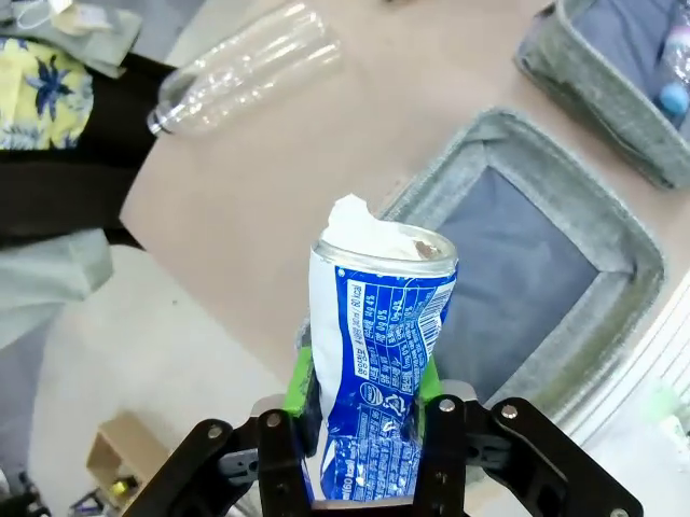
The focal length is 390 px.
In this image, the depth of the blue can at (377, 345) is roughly 4.5 inches.
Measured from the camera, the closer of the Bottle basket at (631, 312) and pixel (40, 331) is the Bottle basket at (631, 312).
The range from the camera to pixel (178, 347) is 63.3 inches.
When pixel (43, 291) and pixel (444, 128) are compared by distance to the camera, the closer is pixel (444, 128).
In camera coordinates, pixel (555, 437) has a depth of 3.4 inches.
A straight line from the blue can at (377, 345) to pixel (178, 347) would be 67.3 inches long.
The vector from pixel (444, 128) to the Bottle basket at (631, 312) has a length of 10.0 inches.
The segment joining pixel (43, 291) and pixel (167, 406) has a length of 55.3 inches.
